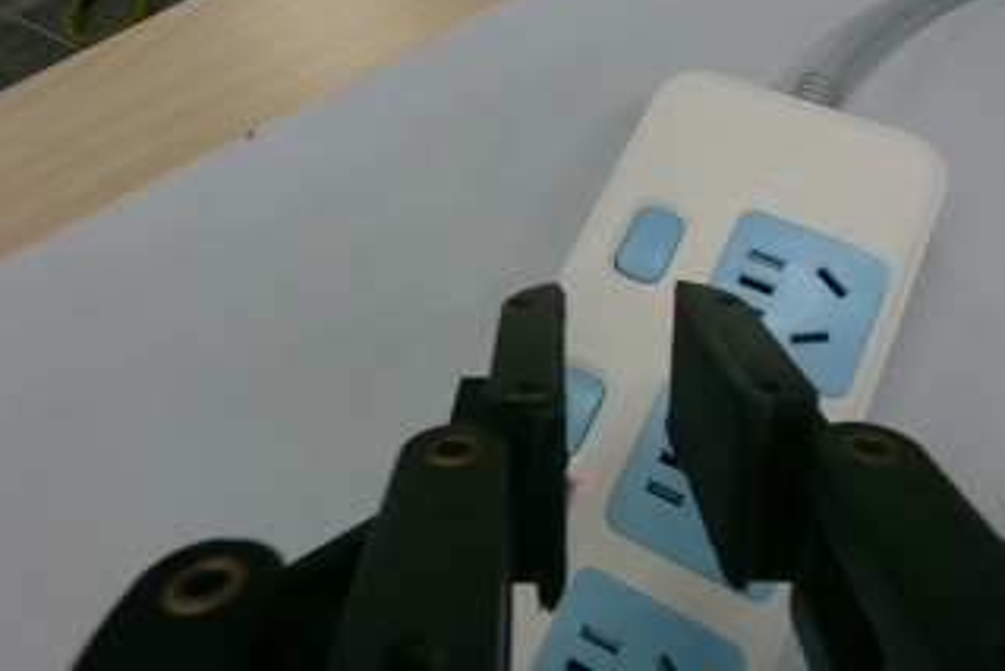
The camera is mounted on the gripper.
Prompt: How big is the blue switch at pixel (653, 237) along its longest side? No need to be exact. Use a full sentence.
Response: The estimated length of the blue switch at pixel (653, 237) is 0.02 metres.

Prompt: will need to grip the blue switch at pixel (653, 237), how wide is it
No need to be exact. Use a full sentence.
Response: The true width of the blue switch at pixel (653, 237) is 0.01 metres.

